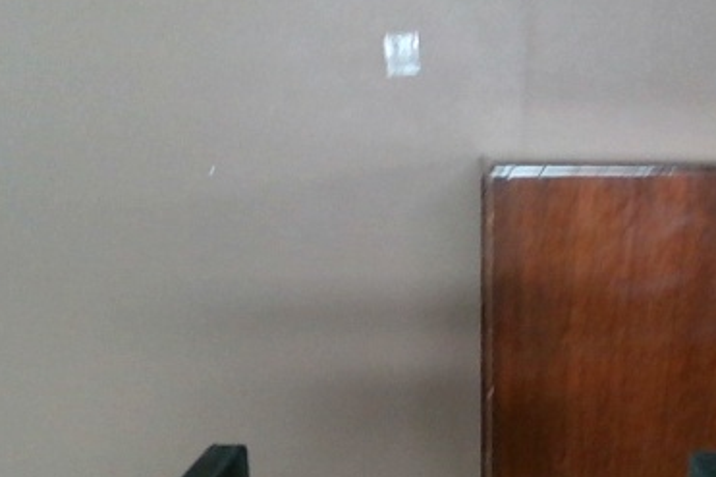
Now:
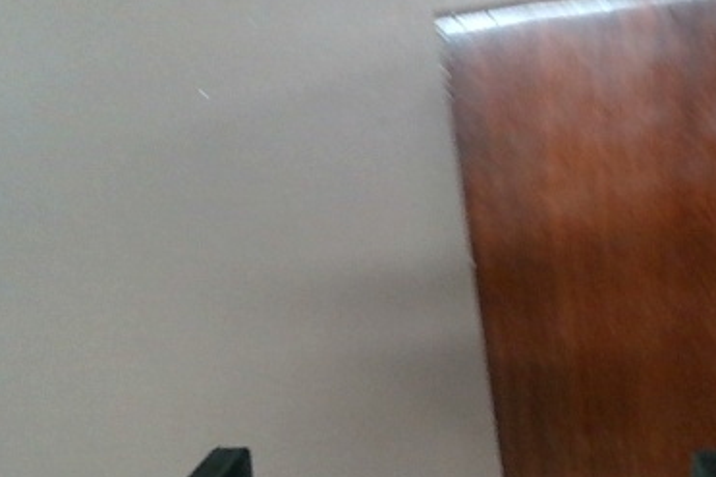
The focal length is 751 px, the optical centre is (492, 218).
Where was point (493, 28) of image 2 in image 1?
[539, 180]
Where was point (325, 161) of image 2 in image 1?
[323, 250]
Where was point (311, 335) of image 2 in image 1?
[283, 418]
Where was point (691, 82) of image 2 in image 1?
[710, 252]
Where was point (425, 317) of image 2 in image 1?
[399, 413]
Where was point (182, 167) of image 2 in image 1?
[178, 237]
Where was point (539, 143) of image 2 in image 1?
[568, 291]
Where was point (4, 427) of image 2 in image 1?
out of view
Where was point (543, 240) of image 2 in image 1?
[559, 379]
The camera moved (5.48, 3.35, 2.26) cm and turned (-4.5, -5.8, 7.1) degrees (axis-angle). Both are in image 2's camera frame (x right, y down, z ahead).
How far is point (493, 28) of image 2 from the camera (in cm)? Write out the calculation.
In image 1: (539, 180)
Lens distortion: small
Without the rotation = (539, 180) rotated by (4.5, 5.8, -7.1) degrees = (608, 109)
Parallax in x = 608 - 493 = 115 px
Pixels from centre = 608 - 492 = 116 px
Depth = (focal length * move right - pixels from centre * move ahead) / parallax = (751 * 5.48 - 116 * 2.26) / 115 = (4115.48 - 262.16) / 115 = 3853.32 / 115 = 33.5 cm
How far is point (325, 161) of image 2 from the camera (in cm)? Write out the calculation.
In image 1: (323, 250)
Lens distortion: small
Without the rotation = (323, 250) rotated by (4.5, 5.8, -7.1) degrees = (403, 207)
Parallax in x = 403 - 325 = 78 px
Pixels from centre = 403 - 492 = -89 px
Depth = (focal length * move right - pixels from centre * move ahead) / parallax = (751 * 5.48 - (-89) * 2.26) / 78 = (4115.48 - (-201.14)) / 78 = 4316.62 / 78 = 55.3 cm
